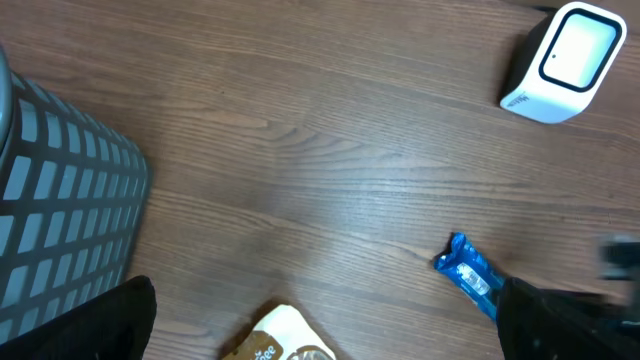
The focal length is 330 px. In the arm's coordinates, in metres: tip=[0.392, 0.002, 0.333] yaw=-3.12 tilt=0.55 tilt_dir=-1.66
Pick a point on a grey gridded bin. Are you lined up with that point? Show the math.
Grey gridded bin: pixel (74, 168)
Spot straight below the gripper: (302, 228)
Error right in the picture: about -0.175 m
Error up in the picture: about 0.054 m
Picture right, in the arm's axes = (cos(yaw), sin(yaw)) = (cos(-3.12), sin(-3.12)) = (-1.000, -0.022)
Picture up, in the arm's axes = (-sin(yaw), cos(yaw)) = (0.022, -1.000)
Move = error right * picture right + error up * picture up = -0.175 * (-1.000, -0.022) + 0.054 * (0.022, -1.000) = (0.176, -0.050) m
New position = tip + move = (0.392, 0.002) + (0.176, -0.050) = (0.568, -0.048) m
Distance to move = sqrt(0.176^2 + (-0.050)^2) = 0.183 m
Lined up (within 0.02 m)? 0.183 >= 0.02, so no
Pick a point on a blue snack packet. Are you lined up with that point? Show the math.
Blue snack packet: pixel (461, 263)
Spot straight below the gripper: (302, 228)
Error right in the picture: about 0.209 m
Error up in the picture: about -0.043 m
Picture right, in the arm's axes = (cos(yaw), sin(yaw)) = (cos(-3.12), sin(-3.12)) = (-1.000, -0.022)
Picture up, in the arm's axes = (-sin(yaw), cos(yaw)) = (0.022, -1.000)
Move = error right * picture right + error up * picture up = 0.209 * (-1.000, -0.022) + (-0.043) * (0.022, -1.000) = (-0.210, 0.038) m
New position = tip + move = (0.392, 0.002) + (-0.210, 0.038) = (0.182, 0.040) m
Distance to move = sqrt((-0.210)^2 + 0.038^2) = 0.213 m
Lined up (within 0.02 m)? 0.213 >= 0.02, so no
